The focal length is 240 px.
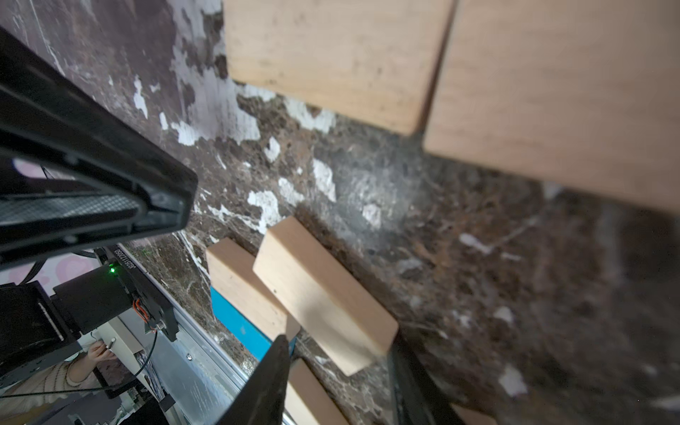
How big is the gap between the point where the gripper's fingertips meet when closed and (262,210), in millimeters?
66

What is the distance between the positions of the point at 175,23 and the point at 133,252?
0.287m

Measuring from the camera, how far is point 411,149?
0.216 feet

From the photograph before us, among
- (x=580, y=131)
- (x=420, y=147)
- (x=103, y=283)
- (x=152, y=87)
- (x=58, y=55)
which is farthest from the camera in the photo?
(x=103, y=283)

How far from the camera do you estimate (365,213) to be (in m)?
0.082

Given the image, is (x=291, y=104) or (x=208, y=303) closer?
(x=291, y=104)

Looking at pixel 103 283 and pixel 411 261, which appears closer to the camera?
pixel 411 261

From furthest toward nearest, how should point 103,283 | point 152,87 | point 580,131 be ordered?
point 103,283, point 152,87, point 580,131

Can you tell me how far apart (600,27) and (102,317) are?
16.86 inches

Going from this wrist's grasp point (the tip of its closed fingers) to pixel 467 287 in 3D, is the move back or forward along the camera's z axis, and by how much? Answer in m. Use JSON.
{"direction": "back", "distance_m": 0.024}

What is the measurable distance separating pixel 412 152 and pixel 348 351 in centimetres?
7.0

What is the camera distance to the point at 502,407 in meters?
0.080

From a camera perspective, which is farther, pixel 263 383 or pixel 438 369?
pixel 438 369

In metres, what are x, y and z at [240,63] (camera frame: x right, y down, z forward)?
(-0.029, -0.041, 0.070)

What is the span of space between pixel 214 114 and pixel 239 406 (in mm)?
105

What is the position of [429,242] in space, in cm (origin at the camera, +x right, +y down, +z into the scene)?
(2.8, 0.8, 7.3)

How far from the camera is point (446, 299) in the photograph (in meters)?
0.077

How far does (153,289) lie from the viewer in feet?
0.932

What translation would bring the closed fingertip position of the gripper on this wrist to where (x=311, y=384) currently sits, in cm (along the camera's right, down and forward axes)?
(-1.6, 4.3, 4.5)

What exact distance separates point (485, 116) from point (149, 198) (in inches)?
3.56

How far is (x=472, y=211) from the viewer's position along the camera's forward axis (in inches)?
2.48

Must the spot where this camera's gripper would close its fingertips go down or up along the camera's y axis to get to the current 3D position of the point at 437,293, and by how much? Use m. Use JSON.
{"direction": "up", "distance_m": 0.026}

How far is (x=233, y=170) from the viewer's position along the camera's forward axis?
0.116m

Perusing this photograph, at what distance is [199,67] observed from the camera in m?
0.102

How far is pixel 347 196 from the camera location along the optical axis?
0.274 ft

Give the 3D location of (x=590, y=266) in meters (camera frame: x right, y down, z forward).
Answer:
(0.057, 0.011, 0.054)

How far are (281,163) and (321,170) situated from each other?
0.77 inches
